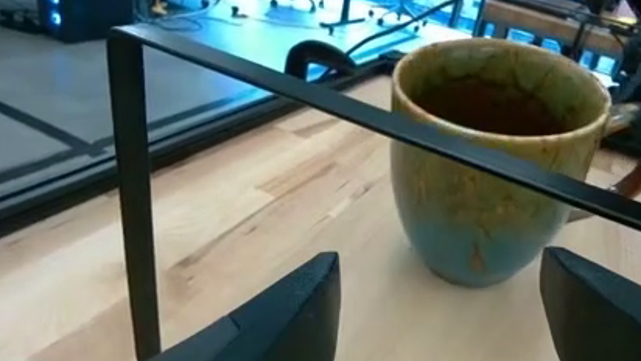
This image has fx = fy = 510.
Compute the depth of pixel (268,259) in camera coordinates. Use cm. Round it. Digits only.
35
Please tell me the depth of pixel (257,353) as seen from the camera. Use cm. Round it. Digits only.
6
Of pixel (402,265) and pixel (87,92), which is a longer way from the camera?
pixel (87,92)
